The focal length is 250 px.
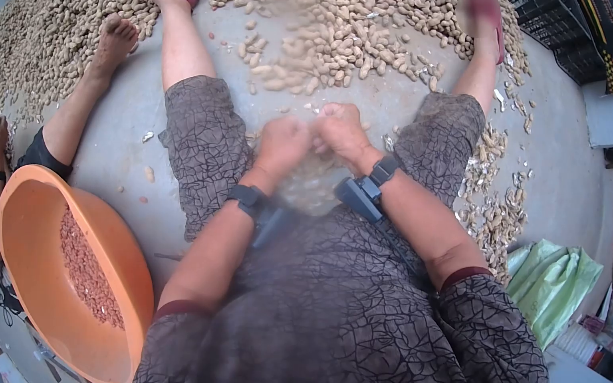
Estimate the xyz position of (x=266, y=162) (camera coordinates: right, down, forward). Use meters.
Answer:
(-0.055, -0.039, 0.331)

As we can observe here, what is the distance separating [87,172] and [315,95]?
1.926 ft

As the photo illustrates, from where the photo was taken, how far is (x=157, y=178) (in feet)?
1.444

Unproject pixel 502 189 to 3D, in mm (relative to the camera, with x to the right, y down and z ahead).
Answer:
(527, 1, 504)

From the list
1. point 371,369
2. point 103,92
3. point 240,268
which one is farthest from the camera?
point 103,92

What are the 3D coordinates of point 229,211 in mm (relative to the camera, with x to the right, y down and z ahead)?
(-97, 25, 301)

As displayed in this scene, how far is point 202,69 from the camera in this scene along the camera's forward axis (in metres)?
0.368

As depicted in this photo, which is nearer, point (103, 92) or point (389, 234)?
point (389, 234)

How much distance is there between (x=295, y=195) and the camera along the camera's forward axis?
0.454 m

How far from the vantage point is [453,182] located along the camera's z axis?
13.80 inches

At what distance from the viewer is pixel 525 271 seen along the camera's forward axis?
16.21 inches

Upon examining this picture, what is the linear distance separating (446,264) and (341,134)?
0.223 m

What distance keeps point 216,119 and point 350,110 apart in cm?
20.3

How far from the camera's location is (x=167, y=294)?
0.799ft

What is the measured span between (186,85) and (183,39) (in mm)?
117

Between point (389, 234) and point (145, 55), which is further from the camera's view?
point (145, 55)

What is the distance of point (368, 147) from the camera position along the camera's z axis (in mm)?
326

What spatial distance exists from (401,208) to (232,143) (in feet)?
0.876

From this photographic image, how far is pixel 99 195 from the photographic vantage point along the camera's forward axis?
434 millimetres

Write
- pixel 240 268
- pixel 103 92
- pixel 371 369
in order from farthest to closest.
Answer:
pixel 103 92 → pixel 240 268 → pixel 371 369

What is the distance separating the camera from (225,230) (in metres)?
0.291

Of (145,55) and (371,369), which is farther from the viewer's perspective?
(145,55)

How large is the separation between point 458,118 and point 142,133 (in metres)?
0.614
